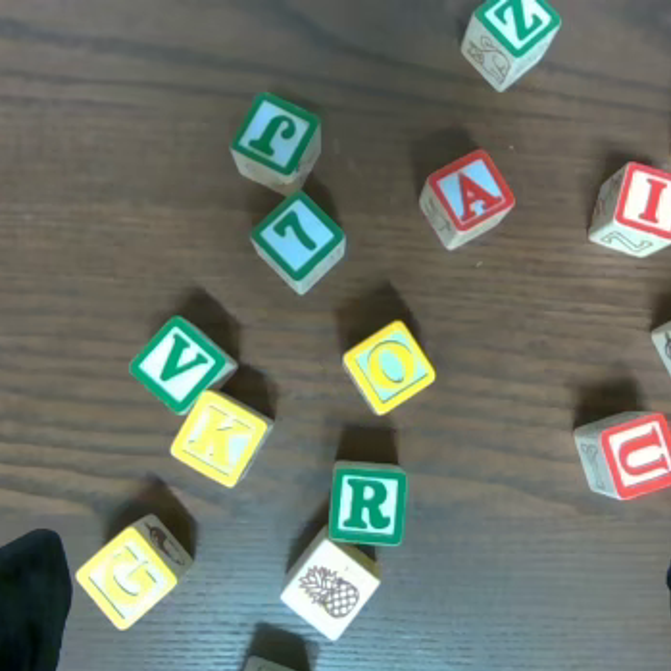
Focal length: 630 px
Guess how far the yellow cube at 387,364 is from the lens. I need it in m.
Approximately 0.26 meters.
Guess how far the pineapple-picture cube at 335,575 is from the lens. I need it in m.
Approximately 0.25 meters.
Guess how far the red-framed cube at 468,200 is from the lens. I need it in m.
Approximately 0.27 meters.
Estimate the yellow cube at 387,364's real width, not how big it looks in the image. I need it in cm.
That'd be about 3 centimeters.
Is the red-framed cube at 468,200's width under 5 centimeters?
yes
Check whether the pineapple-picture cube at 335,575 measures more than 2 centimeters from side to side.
yes
